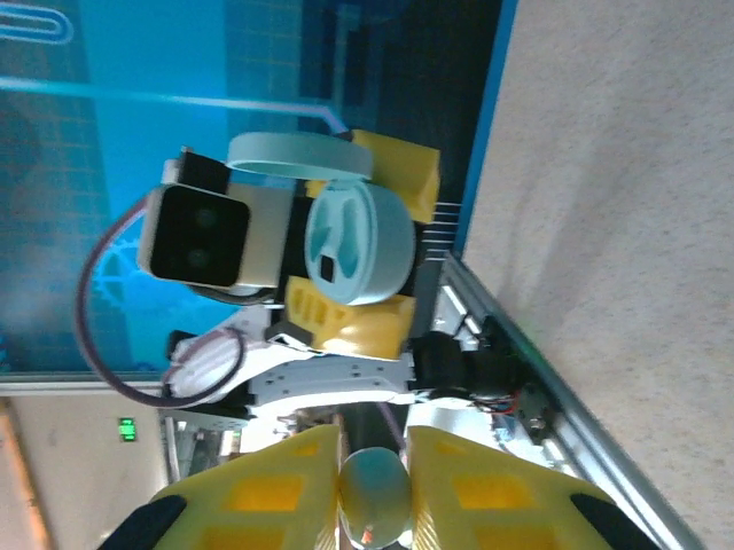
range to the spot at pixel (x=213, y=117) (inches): 28
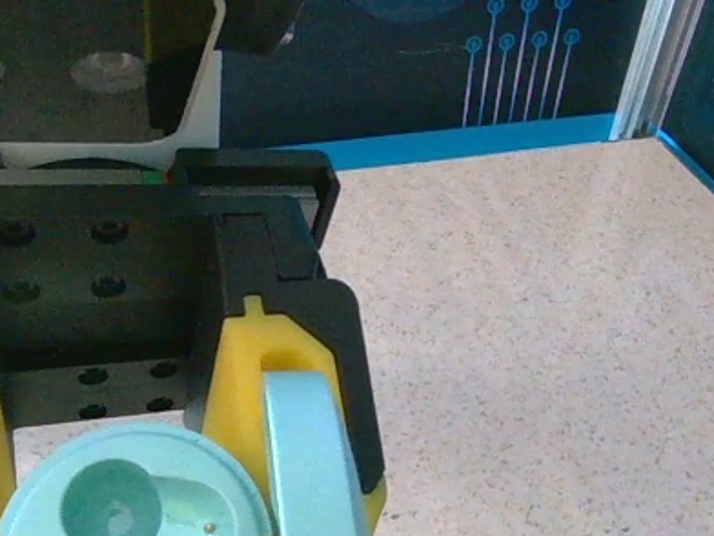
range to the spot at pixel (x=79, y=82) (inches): 4
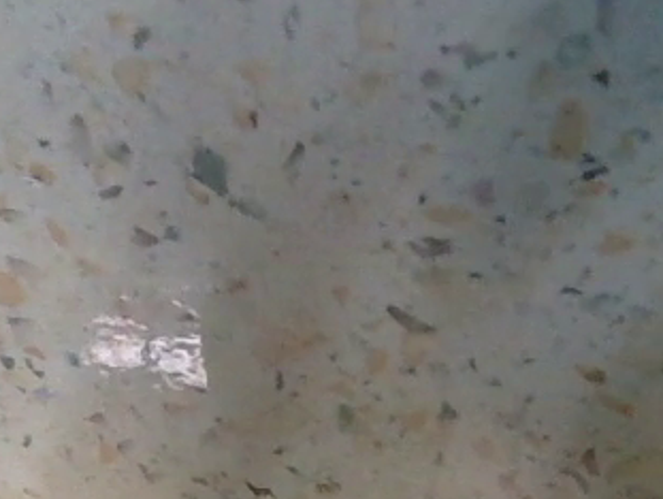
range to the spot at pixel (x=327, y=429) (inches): 3
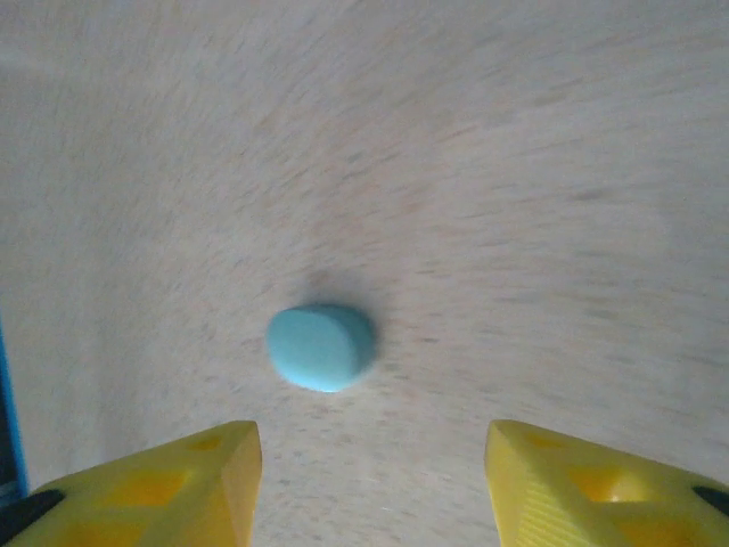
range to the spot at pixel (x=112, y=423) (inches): 17
